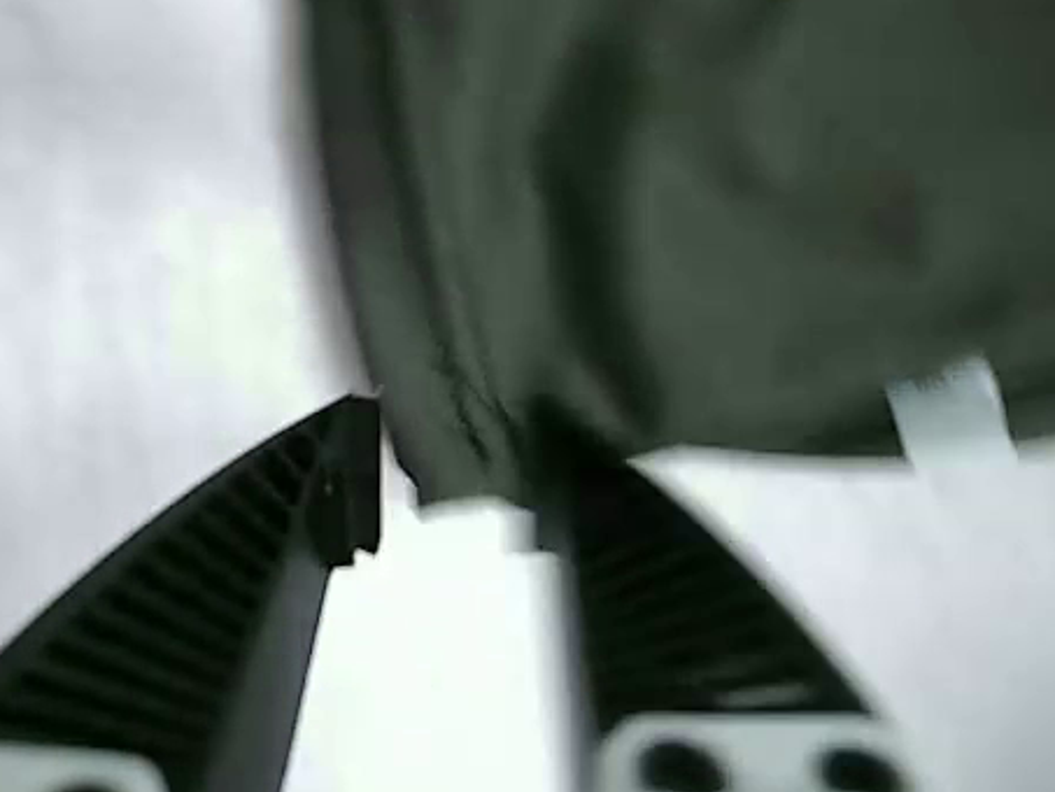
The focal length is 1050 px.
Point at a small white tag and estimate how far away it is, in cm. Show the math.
Position in the image: (951, 415)
Opposite edges: (905, 444), (1002, 412)
Apparent size = sqrt((1002 - 905)^2 + (444 - 412)^2) = 102 px
Real size ≈ 1.7 cm
Distance = focal length * real size / apparent size = 1050 * 1.7 / 102 = 17.5 cm
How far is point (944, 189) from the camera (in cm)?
17.1
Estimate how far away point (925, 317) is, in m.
0.18
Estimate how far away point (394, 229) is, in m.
0.17
